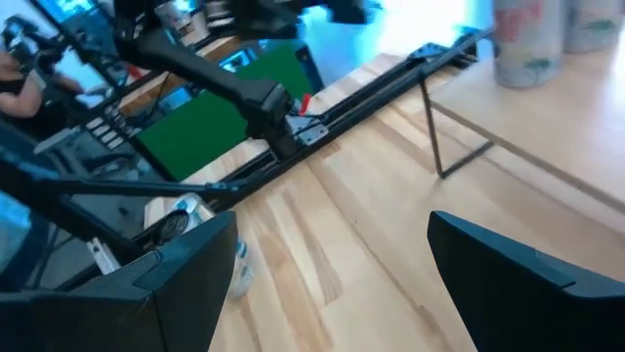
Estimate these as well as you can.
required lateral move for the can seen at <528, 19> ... Right
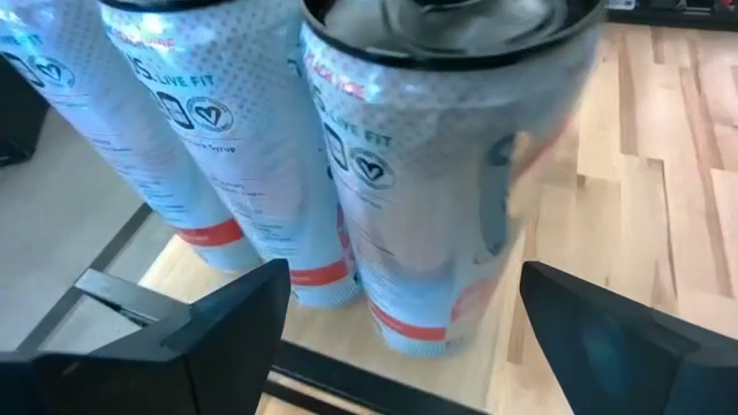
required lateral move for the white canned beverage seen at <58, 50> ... Left
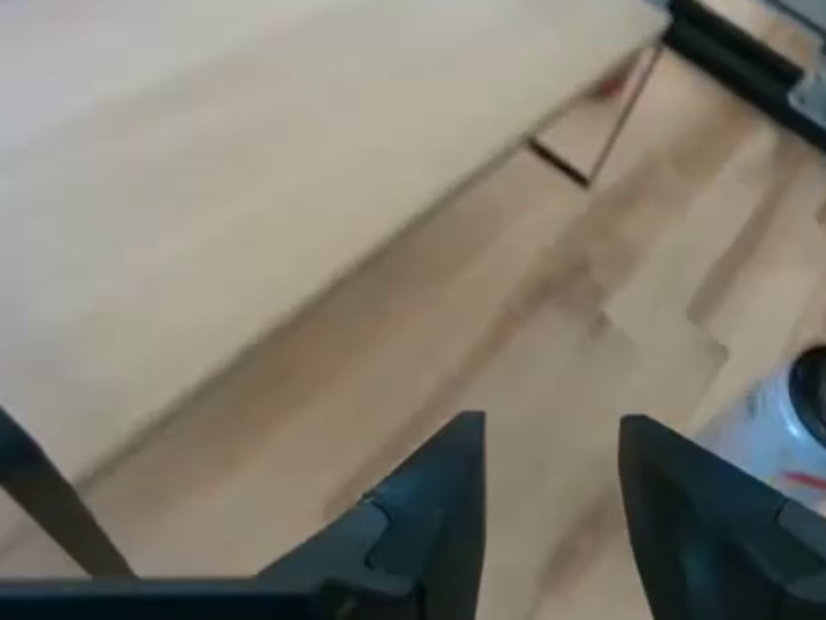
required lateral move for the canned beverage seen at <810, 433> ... Right
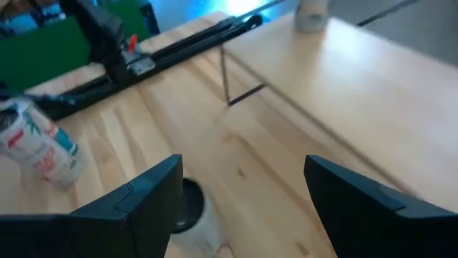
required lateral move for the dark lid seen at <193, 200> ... Left
